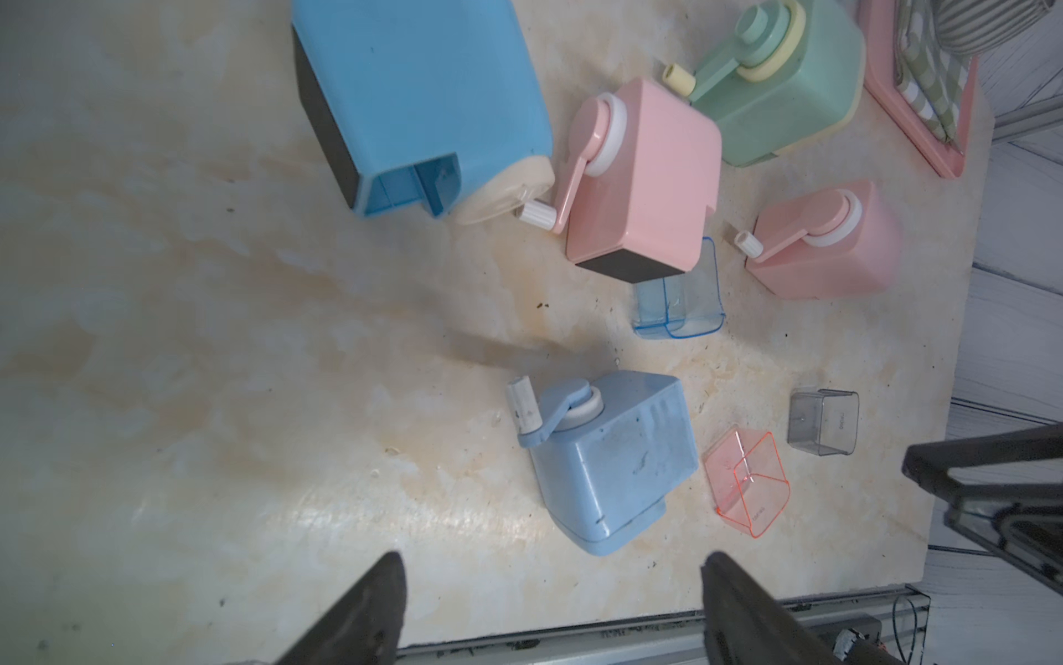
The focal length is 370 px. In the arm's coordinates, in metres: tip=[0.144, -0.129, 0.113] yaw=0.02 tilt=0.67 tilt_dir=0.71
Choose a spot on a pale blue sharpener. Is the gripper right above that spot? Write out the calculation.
Pale blue sharpener: pixel (615, 461)
Spot straight below the gripper: (437, 452)
Error right in the image ≈ 0.065 m
Error up in the image ≈ 0.000 m
Image right, in the arm's axes = (cos(yaw), sin(yaw)) = (cos(0.02), sin(0.02)) = (1.000, 0.020)
Image up, in the arm's axes = (-sin(yaw), cos(yaw)) = (-0.020, 1.000)
Move = error right * image right + error up * image up = 0.065 * (1.000, 0.020) + 0.000 * (-0.020, 1.000) = (0.065, 0.001) m
New position = tip + move = (0.144, -0.129) + (0.065, 0.001) = (0.209, -0.128) m
Length of the move = sqrt(0.065^2 + 0.001^2) = 0.065 m
Lined up (within 0.02 m)? 0.065 >= 0.02, so no
